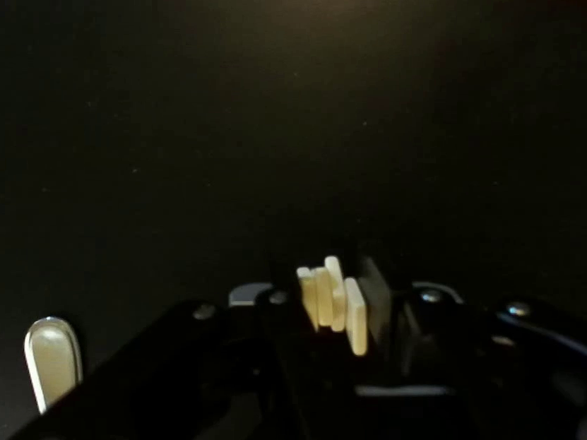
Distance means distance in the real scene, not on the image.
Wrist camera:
- Find the distance between the spot at (494,56) and the spot at (61,314).
- 7.8in
- If I'm looking through this camera, how far away is the spot at (183,121)?
- 8.1in
- Measure the spot at (404,351) to the spot at (183,121), straight line.
- 5.1in
- Which lies at the greater depth: the spot at (404,351) or the spot at (48,203)?
- the spot at (48,203)
